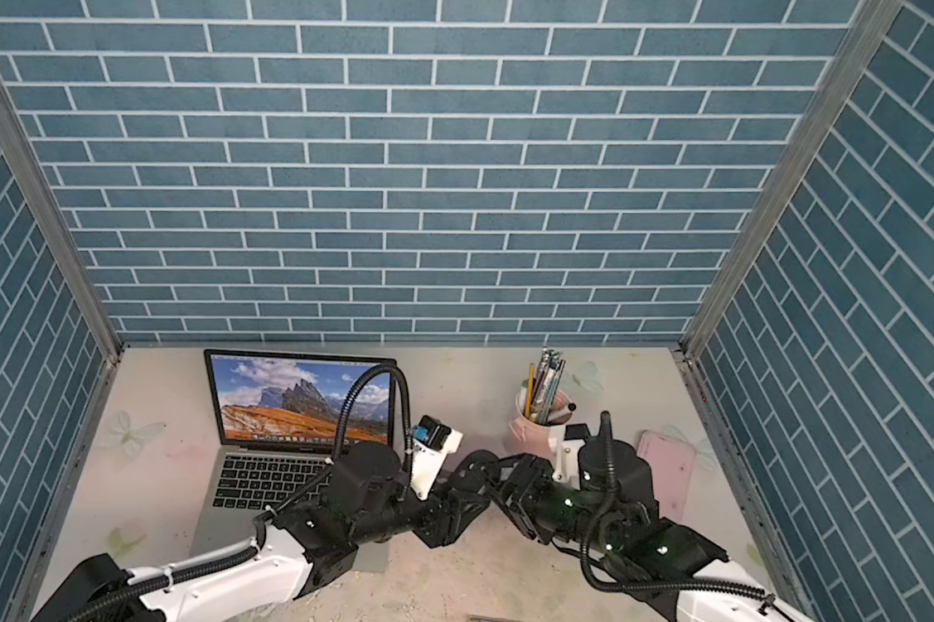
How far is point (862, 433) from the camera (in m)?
0.84
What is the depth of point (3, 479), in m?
0.92
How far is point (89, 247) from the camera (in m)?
1.09
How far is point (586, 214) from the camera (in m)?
1.04
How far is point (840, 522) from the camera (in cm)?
88.7
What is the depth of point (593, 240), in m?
1.09
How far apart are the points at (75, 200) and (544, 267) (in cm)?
82.3
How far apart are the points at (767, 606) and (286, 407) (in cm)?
70.8
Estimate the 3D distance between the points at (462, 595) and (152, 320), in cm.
80.3
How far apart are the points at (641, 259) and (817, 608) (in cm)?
63.7
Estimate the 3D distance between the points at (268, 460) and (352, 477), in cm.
46.3
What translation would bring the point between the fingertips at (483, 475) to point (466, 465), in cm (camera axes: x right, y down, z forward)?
-2.2, -1.4, 0.3
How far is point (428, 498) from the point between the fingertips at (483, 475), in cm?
11.4
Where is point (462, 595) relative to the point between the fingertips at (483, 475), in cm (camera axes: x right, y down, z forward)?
-1.2, 19.3, 11.4
